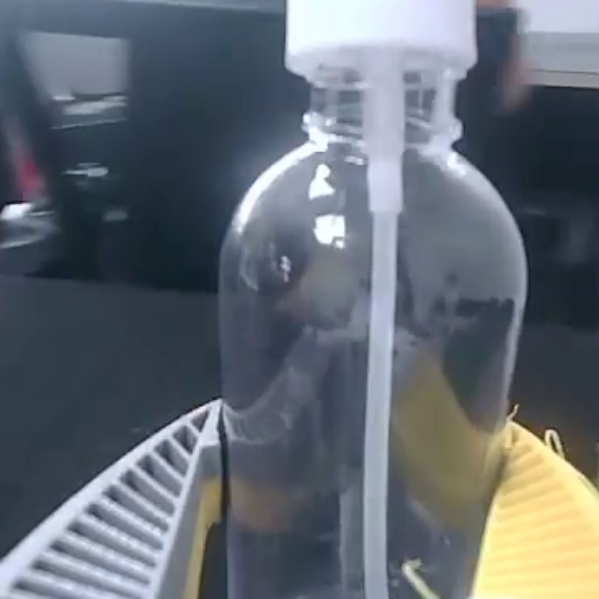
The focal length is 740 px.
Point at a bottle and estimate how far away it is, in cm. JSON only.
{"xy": [330, 247], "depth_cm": 9.3}
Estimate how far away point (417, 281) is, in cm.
9.3
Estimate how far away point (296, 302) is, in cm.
9.5
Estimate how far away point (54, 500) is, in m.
0.325
